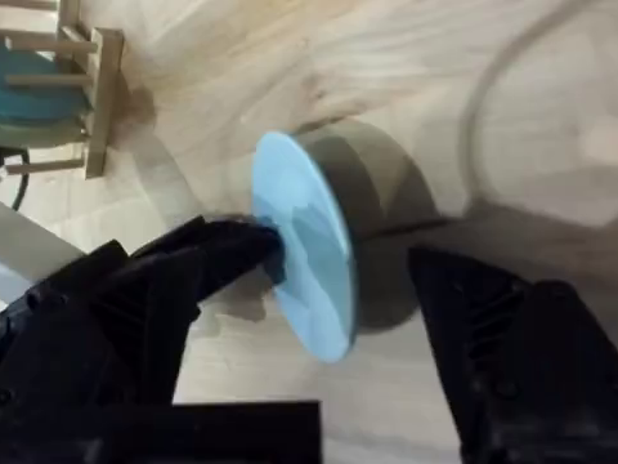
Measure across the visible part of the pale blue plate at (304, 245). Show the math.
Real span ≈ 10.8 cm
Edges: (275, 132), (340, 359)
Span in pixels = √((340 − 275)² + (359 − 132)²) = 236 px
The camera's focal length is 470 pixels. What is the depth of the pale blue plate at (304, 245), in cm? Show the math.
Distance = focal length × real span / span in pixels = 470 × 10.8 / 236 = 21.5 cm
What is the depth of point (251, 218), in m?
0.29
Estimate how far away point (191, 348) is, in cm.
37.1
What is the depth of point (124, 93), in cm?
35.6
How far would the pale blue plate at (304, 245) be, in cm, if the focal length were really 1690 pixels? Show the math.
Distance = focal length × real span / span in pixels = 1690 × 10.8 / 236 = 77.3 cm
